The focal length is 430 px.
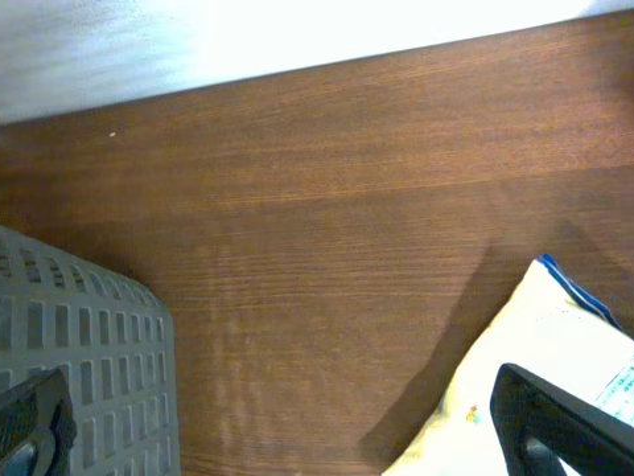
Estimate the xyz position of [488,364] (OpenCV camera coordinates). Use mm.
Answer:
(138, 102, 358)

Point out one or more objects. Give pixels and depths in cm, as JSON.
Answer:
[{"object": "grey basket", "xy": [33, 357], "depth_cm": 23.6}]

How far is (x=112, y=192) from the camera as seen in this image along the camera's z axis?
49.0 centimetres

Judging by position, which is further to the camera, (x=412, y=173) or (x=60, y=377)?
(x=412, y=173)

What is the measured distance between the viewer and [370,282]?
0.414 metres

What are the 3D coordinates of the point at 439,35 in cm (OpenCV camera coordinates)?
(12.2, -20.4, 44.0)

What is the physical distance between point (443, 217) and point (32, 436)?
0.382 meters

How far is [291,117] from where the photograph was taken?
1.525 feet

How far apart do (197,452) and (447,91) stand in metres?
0.434

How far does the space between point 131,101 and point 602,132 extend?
1.650ft

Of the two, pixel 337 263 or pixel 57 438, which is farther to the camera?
pixel 337 263

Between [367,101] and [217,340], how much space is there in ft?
0.957

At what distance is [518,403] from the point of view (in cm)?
8.6

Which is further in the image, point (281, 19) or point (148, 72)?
point (148, 72)

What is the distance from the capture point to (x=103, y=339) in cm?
31.2

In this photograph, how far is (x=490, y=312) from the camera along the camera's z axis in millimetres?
390

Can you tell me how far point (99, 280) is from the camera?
1.082ft

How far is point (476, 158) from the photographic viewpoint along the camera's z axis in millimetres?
420
